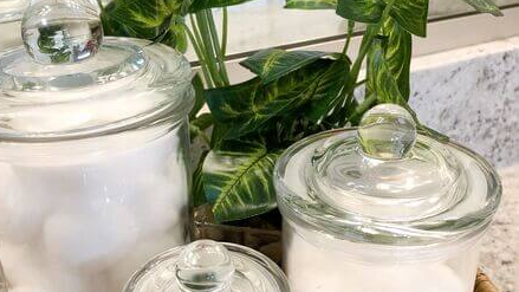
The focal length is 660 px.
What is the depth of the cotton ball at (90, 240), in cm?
34.2
